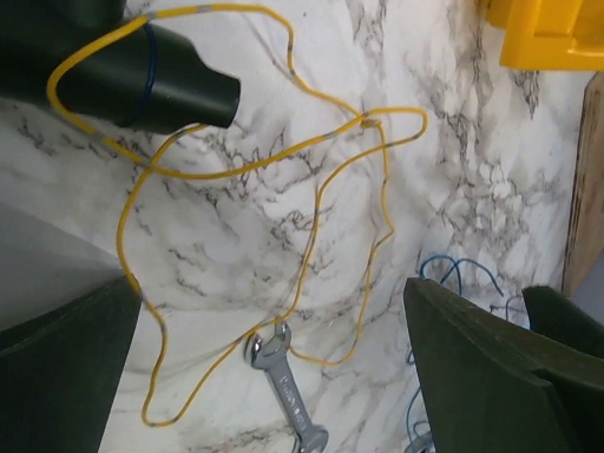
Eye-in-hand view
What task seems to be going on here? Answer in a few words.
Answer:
Possibly handling or untangling a yellow cord
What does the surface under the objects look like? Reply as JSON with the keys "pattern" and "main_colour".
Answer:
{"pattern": "marble", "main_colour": "white"}
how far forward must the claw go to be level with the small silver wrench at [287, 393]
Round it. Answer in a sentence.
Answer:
Only counting the approach direction, the small silver wrench at [287, 393] is forward of the fingertip plane by 1 centimetre.
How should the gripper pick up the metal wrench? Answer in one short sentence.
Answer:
Grip it across the middle of its handle, taking care not to snag the yellow cord.
